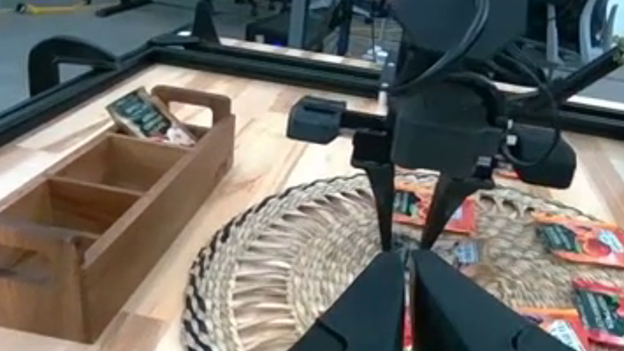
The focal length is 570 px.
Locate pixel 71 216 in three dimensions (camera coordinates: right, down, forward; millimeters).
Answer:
(-173, 30, 426)

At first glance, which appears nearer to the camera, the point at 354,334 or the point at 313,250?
the point at 354,334

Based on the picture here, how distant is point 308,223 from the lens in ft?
1.512

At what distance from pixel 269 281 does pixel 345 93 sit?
19.66 inches

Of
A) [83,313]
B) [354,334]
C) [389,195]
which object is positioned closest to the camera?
[354,334]

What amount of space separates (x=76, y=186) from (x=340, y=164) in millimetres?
270

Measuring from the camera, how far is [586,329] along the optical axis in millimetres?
377

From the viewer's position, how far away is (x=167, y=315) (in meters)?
0.364

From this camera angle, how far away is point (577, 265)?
1.488 ft

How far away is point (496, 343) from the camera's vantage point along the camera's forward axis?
2.64 inches

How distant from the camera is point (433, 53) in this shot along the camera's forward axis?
11.14 inches

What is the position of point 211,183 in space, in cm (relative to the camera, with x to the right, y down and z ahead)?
(-8.7, 0.7, 50.9)

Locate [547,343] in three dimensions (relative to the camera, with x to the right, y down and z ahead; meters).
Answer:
(0.028, 0.020, 0.067)

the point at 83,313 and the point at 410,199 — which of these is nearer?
the point at 83,313

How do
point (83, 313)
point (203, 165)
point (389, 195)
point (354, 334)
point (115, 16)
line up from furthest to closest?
point (115, 16)
point (203, 165)
point (389, 195)
point (83, 313)
point (354, 334)

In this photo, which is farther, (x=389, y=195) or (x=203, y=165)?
(x=203, y=165)

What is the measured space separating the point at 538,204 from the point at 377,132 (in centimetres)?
26.3

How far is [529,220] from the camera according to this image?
515 mm

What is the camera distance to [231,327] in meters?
0.344

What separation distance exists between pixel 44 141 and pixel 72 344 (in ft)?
1.024

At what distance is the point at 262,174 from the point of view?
0.562m

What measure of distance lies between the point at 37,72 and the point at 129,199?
0.391 meters

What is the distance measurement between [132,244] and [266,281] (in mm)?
89
